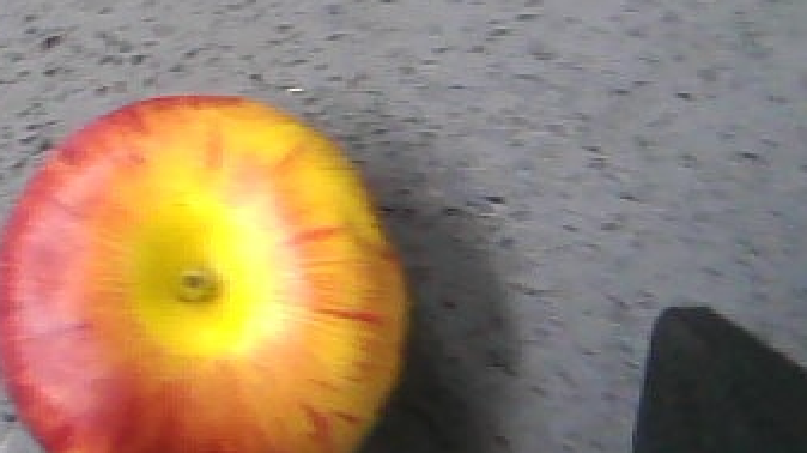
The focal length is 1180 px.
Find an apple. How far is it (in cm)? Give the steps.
Location: (202, 286)
Opposite edges: (16, 402), (378, 221)
Size in the image = sqrt((378 - 16)^2 + (402 - 221)^2) = 405 px
True size ≈ 6.4 cm
Distance from the camera = focal length * true size / size in the image = 1180 * 6.4 / 405 = 18.6 cm
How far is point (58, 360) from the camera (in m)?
0.182
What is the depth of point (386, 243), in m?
0.196
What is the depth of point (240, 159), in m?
0.190
